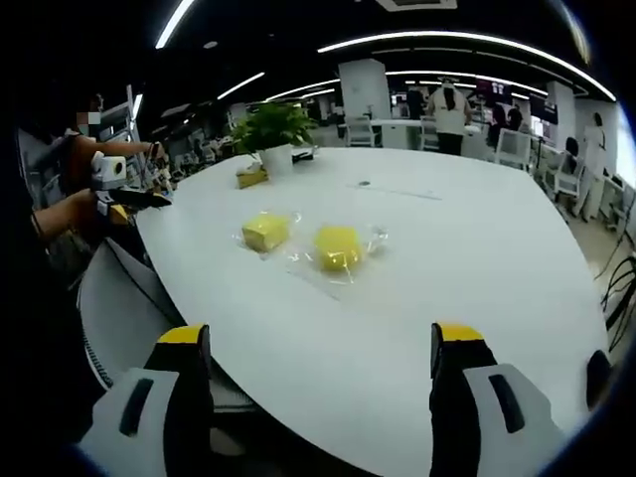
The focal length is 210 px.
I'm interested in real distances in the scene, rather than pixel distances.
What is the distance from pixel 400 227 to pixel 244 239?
342mm

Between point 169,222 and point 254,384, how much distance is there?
2.495 ft

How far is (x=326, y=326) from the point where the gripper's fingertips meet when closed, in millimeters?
134

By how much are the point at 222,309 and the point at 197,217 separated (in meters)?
0.494

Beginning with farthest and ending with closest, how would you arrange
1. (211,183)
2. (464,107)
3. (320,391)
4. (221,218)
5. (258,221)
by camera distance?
(464,107), (211,183), (221,218), (258,221), (320,391)

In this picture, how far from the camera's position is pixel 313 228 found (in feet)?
1.498

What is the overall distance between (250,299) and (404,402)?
0.847 ft

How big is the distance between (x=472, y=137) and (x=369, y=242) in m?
2.937

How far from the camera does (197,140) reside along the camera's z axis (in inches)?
178.92

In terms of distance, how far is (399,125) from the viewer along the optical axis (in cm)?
260.0

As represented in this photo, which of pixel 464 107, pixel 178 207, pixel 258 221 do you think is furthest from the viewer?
pixel 464 107

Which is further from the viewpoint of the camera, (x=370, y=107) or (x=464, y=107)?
(x=370, y=107)

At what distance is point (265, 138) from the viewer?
78.5cm

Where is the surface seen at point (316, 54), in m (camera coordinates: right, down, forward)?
(-0.068, -4.280, 3.607)

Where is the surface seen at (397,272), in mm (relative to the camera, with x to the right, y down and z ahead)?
(120, 58, 303)

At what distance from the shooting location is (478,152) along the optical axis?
85.18 inches

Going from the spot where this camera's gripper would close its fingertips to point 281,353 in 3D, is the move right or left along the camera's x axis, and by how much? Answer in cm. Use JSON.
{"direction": "left", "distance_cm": 5.7}

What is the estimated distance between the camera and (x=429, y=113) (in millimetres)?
2205

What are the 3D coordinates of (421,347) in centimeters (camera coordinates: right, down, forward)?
(11.7, 12.9, 19.4)

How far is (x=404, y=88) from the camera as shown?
14.145 feet

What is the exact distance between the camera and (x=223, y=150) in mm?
4650

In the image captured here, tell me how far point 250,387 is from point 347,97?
5729 millimetres

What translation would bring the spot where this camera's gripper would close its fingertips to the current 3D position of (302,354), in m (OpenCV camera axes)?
(-0.031, 0.085, 0.090)

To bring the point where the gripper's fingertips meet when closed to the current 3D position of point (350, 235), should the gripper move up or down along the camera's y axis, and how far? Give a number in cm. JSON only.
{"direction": "up", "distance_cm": 5.5}

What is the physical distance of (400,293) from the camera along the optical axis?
0.269 m

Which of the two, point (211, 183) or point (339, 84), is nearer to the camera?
point (211, 183)

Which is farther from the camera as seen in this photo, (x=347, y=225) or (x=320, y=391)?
(x=347, y=225)
